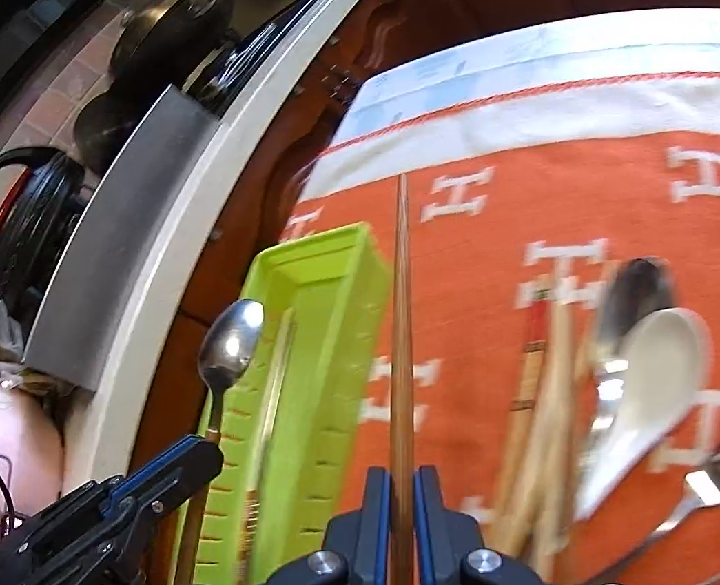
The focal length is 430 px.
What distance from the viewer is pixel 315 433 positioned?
0.22 meters

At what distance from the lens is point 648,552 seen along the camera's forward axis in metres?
0.12

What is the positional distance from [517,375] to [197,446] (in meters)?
0.16

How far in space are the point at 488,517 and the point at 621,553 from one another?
0.226ft

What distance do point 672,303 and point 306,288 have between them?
0.27m

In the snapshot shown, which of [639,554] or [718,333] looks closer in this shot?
[639,554]

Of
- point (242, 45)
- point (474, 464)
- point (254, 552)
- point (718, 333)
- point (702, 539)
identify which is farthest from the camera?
point (242, 45)

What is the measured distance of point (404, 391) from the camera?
13.0cm

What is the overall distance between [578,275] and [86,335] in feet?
1.40

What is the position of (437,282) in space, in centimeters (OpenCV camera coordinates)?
(4.9, -0.7, 26.9)

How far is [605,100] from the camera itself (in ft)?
0.82

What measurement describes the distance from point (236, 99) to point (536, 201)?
0.44m

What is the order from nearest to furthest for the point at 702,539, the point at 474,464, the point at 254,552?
1. the point at 702,539
2. the point at 474,464
3. the point at 254,552

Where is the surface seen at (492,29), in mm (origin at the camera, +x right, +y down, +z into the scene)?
(270, -600, 775)

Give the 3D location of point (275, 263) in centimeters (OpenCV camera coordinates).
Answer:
(-7.0, -2.5, 34.7)

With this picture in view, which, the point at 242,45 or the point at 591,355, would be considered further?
the point at 242,45

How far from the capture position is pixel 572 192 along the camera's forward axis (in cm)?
23.4

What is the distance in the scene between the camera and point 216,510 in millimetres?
278

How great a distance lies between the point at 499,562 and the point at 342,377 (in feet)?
0.60

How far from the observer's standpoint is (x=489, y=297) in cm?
23.8

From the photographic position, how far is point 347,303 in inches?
9.85

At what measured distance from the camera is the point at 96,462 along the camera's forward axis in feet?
1.01

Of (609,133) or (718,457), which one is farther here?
(609,133)
